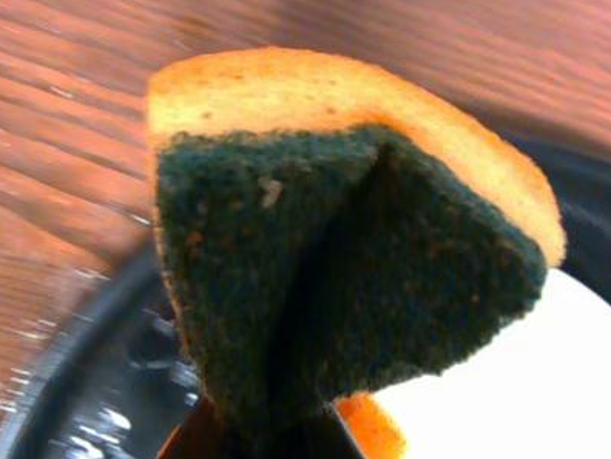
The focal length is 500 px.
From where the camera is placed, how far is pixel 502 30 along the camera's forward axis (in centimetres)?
21.5

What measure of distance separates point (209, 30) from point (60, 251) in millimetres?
102

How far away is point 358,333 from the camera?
71 millimetres

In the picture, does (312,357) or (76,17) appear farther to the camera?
(76,17)

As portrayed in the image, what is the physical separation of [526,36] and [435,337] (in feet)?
0.635

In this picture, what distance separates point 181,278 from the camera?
0.065 metres

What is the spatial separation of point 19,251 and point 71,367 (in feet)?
0.155

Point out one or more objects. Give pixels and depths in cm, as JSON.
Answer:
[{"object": "folded sponge", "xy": [335, 241], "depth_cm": 7.4}]

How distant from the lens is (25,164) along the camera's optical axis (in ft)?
0.585

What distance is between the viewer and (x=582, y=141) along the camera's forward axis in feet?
0.734

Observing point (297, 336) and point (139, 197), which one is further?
point (139, 197)

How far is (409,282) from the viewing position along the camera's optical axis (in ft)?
0.227

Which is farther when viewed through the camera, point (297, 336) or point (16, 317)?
point (16, 317)

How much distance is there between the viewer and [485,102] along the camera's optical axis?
0.704 feet

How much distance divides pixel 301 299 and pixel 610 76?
0.705 feet

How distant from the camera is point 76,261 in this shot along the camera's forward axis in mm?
183

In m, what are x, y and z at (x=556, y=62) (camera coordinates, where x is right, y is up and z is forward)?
(0.107, 0.071, 0.220)

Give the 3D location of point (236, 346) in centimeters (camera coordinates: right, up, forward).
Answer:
(-0.9, -1.6, 6.8)
